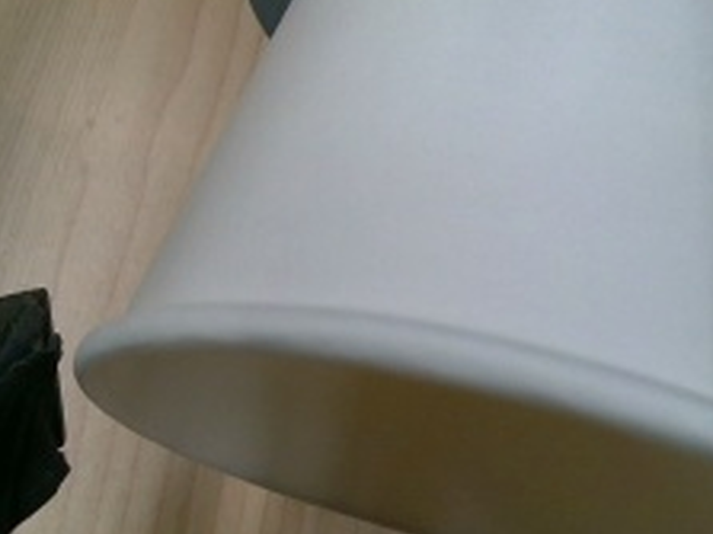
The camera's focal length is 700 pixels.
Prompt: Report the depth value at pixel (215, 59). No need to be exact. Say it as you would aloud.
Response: twenty-one centimetres

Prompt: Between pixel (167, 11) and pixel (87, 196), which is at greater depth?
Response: pixel (167, 11)

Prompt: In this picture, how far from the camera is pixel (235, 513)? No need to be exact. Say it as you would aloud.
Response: sixteen centimetres

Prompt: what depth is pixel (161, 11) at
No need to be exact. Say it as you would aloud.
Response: twenty-one centimetres

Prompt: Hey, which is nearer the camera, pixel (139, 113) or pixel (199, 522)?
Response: pixel (199, 522)

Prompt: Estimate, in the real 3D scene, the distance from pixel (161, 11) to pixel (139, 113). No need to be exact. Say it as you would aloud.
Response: four centimetres

